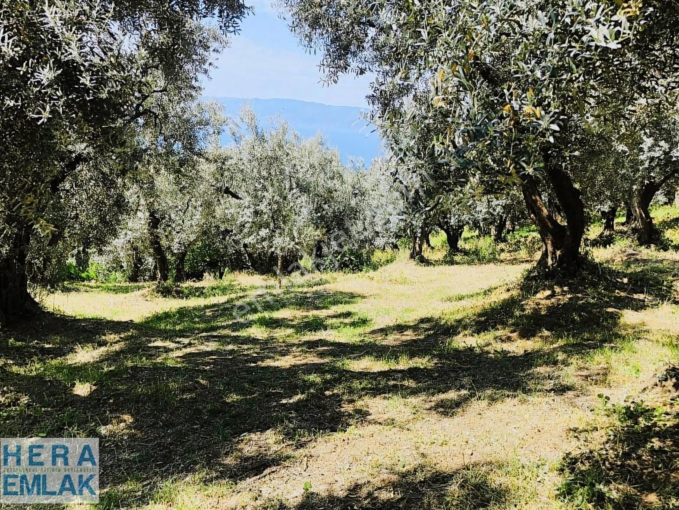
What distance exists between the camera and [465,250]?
2938 centimetres

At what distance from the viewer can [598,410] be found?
16.0 feet

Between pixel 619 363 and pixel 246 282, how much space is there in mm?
17117

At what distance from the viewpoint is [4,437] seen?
16.8 ft

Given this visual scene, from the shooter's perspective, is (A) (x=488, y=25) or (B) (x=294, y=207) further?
(B) (x=294, y=207)

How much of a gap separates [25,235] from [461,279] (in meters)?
14.1

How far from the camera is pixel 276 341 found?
10054 millimetres

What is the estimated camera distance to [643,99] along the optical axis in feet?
28.9

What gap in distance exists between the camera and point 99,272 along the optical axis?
3568cm

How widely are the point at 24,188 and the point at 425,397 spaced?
553 centimetres

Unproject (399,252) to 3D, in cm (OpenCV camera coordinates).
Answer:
(428, -17, 3052)

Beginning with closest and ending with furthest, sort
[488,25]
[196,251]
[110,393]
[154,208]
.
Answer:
[488,25], [110,393], [154,208], [196,251]

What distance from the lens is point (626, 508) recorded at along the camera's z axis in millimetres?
3284

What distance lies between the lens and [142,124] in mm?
13552

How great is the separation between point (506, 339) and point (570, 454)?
4833 millimetres

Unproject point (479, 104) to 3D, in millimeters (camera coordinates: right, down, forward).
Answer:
(1252, -1339, 3796)

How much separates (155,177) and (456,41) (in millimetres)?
13983

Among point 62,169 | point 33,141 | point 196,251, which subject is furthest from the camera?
point 196,251

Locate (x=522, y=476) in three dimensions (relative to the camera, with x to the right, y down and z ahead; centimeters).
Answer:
(161, 196, 376)

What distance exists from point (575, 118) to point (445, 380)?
5653mm

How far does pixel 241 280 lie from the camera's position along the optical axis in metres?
22.3

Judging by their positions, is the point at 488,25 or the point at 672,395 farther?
the point at 672,395

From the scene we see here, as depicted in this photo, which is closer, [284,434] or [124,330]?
[284,434]
